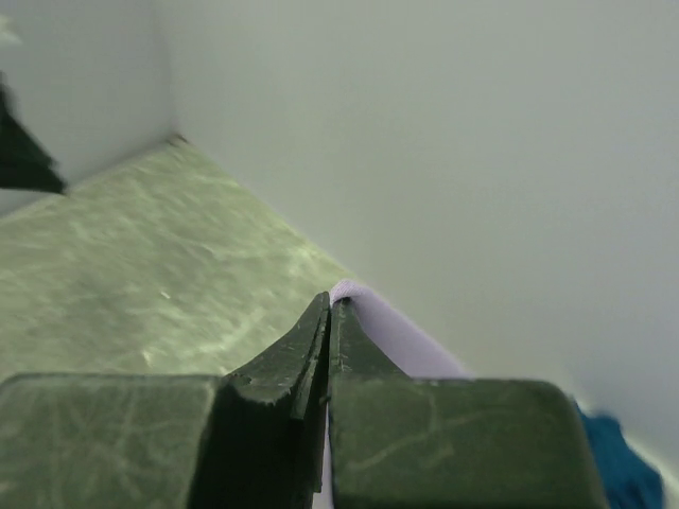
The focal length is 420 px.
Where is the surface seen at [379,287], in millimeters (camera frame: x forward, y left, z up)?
(786, -59, -66)

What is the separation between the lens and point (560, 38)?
1.237 ft

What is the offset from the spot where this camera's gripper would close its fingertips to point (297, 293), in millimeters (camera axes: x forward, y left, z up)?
(620, 87, -56)

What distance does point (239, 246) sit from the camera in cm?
81.4

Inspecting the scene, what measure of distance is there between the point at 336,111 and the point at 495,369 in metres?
0.484

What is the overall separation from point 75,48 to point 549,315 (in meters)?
0.898

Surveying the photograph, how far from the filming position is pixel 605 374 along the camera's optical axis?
0.546 metres

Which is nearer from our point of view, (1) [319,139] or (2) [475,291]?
(2) [475,291]

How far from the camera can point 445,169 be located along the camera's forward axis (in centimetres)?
54.1

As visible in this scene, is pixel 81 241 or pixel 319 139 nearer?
pixel 319 139

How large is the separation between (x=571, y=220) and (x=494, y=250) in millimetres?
114

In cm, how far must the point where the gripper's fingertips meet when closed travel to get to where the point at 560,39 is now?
37.1

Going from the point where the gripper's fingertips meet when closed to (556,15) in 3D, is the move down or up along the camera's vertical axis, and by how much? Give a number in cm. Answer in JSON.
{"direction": "up", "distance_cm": 23.2}

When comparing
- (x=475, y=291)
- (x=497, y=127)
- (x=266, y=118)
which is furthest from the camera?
(x=266, y=118)

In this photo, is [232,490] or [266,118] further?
[266,118]

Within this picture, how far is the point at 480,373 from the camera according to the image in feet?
2.363

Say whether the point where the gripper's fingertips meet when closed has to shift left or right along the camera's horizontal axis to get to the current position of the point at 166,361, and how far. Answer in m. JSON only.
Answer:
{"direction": "left", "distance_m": 0.282}

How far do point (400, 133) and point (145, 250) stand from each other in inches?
20.55

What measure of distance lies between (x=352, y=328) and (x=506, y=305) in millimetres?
539

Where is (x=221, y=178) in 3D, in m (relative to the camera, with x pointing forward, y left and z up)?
(0.921, 0.280, 0.163)

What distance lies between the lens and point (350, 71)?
1.836 ft

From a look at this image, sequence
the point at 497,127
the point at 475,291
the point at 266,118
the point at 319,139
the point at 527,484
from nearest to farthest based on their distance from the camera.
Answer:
the point at 527,484
the point at 497,127
the point at 475,291
the point at 319,139
the point at 266,118

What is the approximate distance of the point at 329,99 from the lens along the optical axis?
61.3cm

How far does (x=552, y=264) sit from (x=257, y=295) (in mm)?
485

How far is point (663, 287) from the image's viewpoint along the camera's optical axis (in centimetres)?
43.3

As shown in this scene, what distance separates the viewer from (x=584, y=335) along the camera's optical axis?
534 mm

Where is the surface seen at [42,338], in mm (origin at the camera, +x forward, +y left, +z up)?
(647, 478, -135)
